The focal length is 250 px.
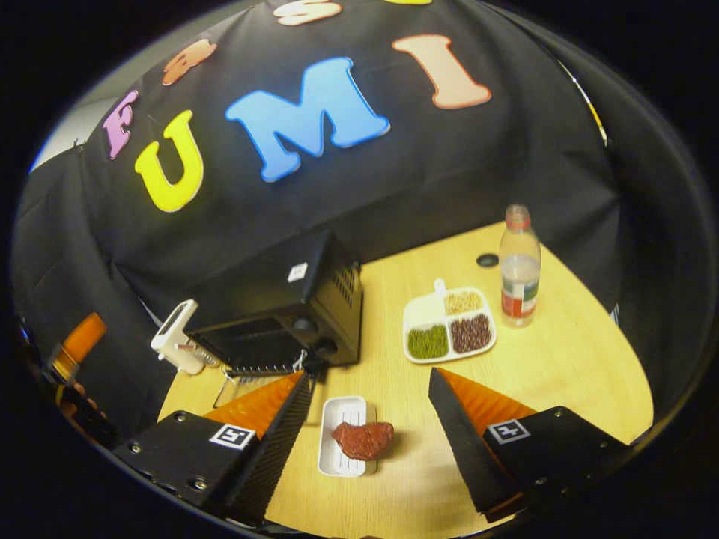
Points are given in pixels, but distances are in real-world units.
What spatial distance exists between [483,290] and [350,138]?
0.467 m

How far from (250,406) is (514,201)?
2.210 feet

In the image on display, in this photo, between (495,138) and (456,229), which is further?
(456,229)

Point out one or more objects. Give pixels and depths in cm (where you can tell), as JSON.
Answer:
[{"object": "water bottle", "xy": [519, 269]}, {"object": "table", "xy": [557, 360], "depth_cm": 23.4}, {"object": "white dish", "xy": [329, 457]}]

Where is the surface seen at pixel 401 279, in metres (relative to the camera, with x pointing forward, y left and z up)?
(0.560, -0.099, -0.027)

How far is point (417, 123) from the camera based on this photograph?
0.438 meters

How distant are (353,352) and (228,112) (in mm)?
709

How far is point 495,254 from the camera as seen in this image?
18.84 inches

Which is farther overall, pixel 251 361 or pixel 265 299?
pixel 251 361

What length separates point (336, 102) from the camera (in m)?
0.422

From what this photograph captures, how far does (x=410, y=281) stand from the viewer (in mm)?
542

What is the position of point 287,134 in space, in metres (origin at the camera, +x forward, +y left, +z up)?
(0.474, 0.173, 0.368)

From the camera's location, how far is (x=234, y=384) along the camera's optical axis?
0.464 m

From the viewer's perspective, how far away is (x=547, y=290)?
33.9 centimetres

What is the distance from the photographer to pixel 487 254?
19.35 inches

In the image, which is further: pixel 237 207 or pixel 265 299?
pixel 237 207

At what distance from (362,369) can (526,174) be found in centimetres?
63.9

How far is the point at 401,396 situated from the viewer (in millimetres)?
318
